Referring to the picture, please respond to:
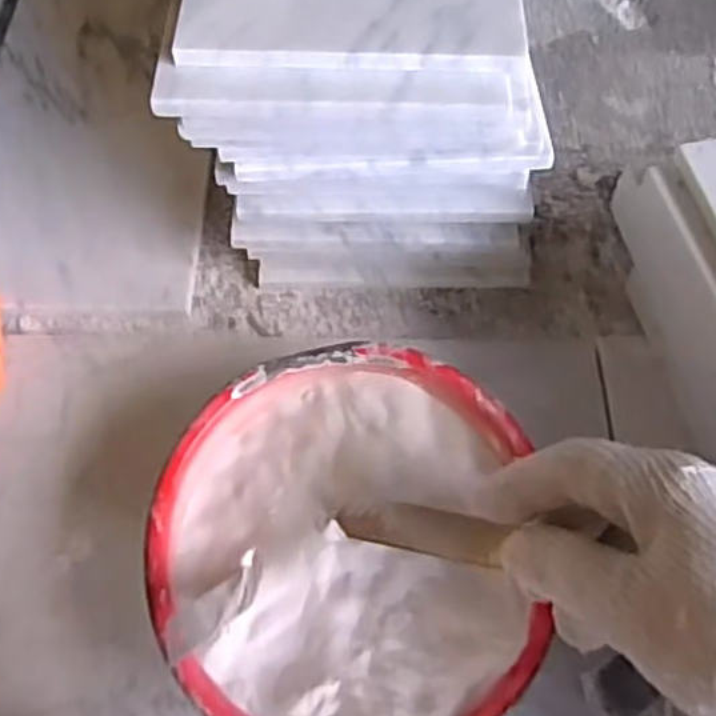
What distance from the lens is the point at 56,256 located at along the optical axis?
494mm

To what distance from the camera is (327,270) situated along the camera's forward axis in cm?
48.7

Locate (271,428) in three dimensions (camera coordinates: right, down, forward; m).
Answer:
(-0.041, 0.029, 0.418)

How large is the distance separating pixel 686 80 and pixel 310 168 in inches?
12.66

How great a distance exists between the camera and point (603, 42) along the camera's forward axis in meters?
0.590

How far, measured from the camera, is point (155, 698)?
402 millimetres

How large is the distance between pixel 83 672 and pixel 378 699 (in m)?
0.132

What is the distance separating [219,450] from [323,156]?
0.467ft

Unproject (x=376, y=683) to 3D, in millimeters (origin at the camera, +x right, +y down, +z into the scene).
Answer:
(7, 120, 364)

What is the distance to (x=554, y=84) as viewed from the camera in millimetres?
573

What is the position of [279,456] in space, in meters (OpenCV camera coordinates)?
(-0.036, 0.041, 0.408)

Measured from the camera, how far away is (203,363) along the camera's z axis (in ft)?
1.550

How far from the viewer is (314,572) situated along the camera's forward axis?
0.375 metres

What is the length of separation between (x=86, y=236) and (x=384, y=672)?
0.945 feet

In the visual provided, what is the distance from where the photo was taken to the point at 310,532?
0.380 m

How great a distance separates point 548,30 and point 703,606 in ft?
1.458

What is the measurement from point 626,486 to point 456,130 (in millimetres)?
164

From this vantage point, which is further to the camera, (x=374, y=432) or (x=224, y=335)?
(x=224, y=335)

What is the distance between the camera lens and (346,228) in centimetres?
45.3
